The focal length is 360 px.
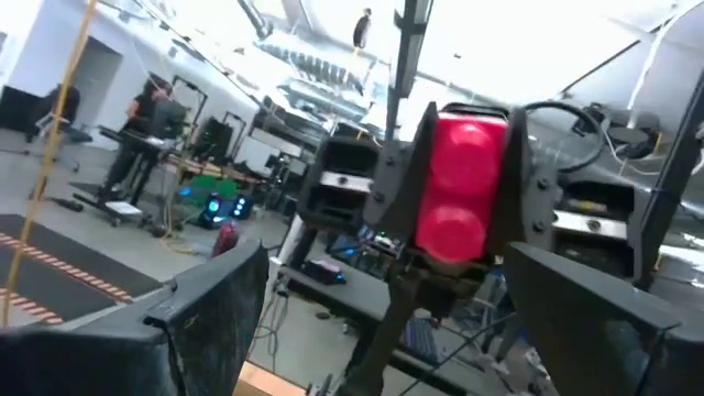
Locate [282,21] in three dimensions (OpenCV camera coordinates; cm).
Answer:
(-96.1, -237.6, 467.4)

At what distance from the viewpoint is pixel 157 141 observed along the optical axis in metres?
4.049

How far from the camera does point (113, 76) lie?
485.0 cm

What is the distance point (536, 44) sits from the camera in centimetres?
298.2

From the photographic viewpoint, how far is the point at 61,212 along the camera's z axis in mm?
3582

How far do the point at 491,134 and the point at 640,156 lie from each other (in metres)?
4.442

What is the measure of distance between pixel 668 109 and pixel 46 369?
351.7cm

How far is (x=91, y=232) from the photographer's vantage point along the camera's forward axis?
3.442 m

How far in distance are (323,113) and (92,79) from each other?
3.177 metres

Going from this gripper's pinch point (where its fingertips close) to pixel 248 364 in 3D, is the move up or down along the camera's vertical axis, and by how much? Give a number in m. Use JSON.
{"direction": "down", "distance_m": 0.351}

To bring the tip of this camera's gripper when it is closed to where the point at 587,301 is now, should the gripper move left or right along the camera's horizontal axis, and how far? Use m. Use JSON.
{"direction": "right", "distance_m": 0.039}

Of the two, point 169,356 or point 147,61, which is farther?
point 147,61

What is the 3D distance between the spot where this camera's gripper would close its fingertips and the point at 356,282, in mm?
1401

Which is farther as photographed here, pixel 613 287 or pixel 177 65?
pixel 177 65

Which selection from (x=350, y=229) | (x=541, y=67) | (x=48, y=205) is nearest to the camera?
(x=350, y=229)

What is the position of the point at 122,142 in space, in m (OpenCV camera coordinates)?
(-2.619, -0.667, 3.983)

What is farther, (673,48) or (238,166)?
(238,166)

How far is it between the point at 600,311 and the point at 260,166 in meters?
5.340

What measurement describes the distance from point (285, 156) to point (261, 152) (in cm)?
35.4

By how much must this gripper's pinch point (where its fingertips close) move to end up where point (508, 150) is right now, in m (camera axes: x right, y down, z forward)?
(0.050, -0.039, 0.030)

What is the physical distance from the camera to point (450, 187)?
15.2cm

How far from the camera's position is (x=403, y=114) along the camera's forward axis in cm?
371.6

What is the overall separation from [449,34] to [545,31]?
866mm

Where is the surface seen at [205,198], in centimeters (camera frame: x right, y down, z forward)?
(-216.5, -4.5, 513.6)

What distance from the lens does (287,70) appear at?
515.1 cm

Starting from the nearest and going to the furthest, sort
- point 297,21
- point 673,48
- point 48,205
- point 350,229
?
point 350,229, point 673,48, point 48,205, point 297,21

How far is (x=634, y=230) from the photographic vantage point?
181 millimetres
